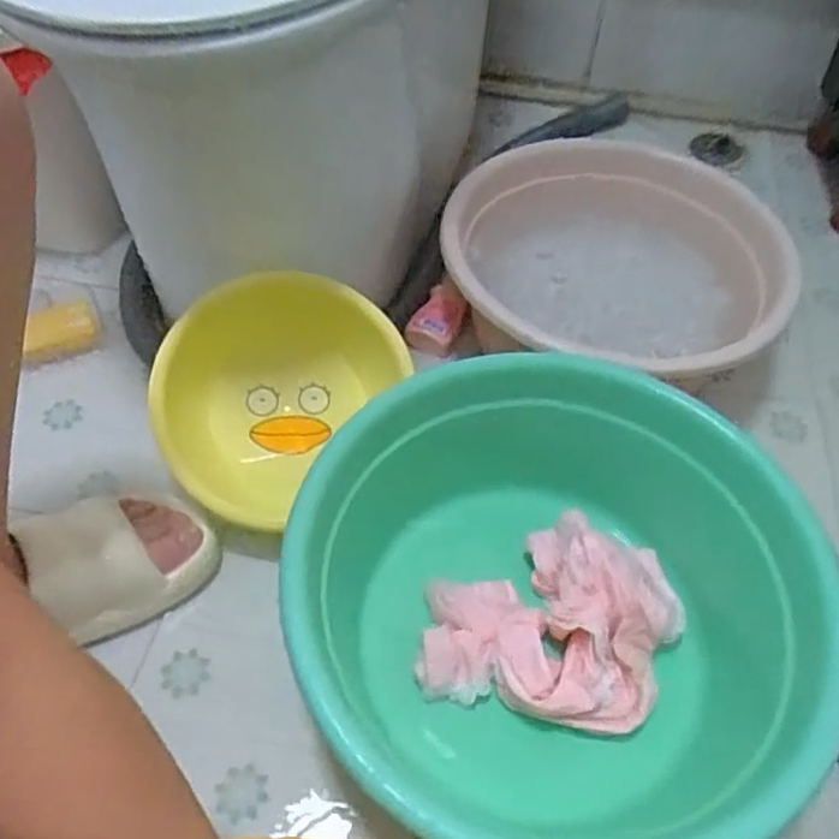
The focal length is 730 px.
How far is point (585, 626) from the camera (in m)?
0.58
